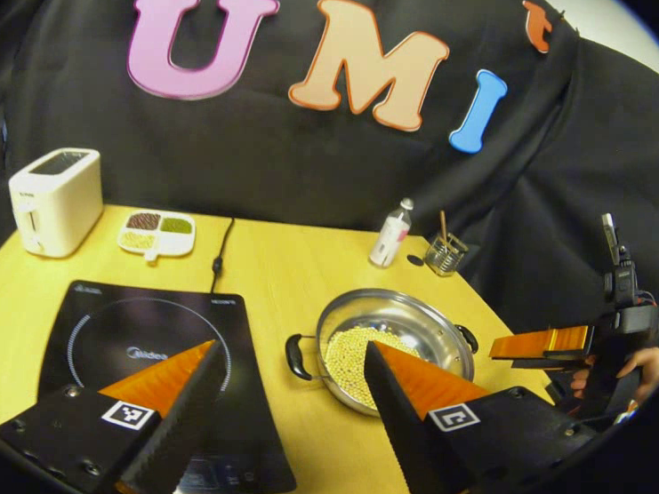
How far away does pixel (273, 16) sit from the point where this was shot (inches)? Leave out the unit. 14.2
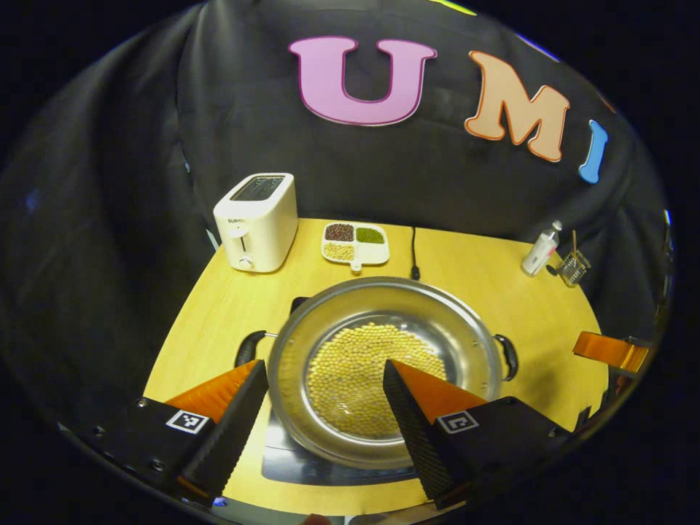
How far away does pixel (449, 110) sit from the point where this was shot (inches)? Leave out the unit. 14.5
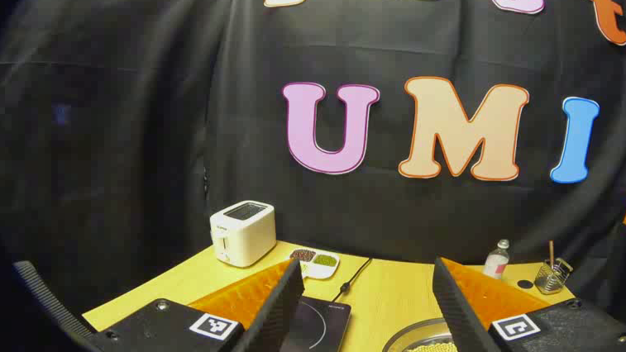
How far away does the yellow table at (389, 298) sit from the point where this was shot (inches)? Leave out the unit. 23.8
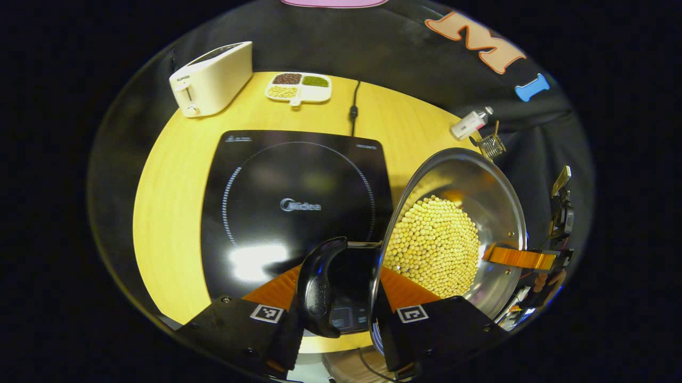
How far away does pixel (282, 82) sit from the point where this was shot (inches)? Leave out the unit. 12.6
